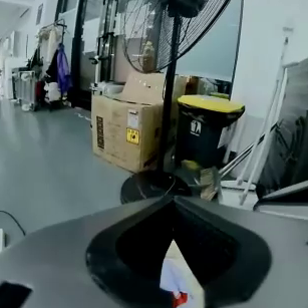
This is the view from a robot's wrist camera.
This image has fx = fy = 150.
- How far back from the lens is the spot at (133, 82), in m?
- Somewhere near 1.266 metres.
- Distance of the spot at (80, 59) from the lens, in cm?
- Close to 222.0 centimetres.
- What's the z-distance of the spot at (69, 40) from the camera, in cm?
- 210.1 centimetres.
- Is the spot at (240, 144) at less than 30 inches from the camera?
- No
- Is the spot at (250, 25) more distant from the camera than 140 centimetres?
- No
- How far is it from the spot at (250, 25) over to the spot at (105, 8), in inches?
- Best guess: 80.1 inches.
